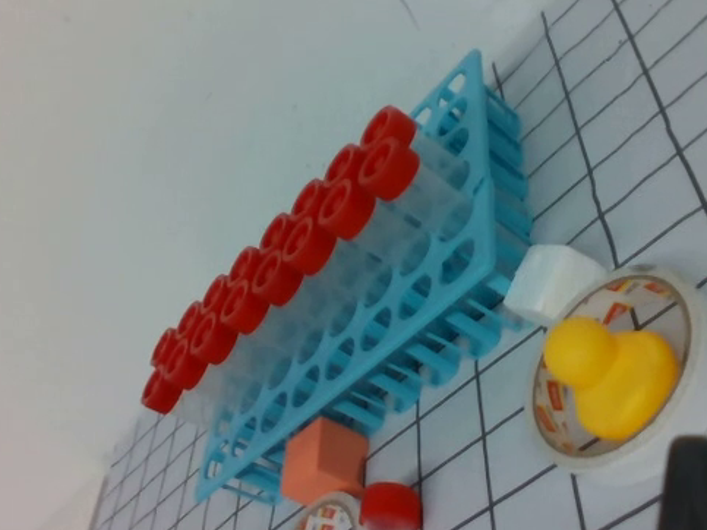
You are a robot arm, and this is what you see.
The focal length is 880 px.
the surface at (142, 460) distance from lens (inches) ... 30.2
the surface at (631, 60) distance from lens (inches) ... 17.4
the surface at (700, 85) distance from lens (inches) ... 15.4
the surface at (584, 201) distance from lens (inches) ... 16.4
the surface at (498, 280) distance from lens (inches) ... 15.0
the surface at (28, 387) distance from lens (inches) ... 32.0
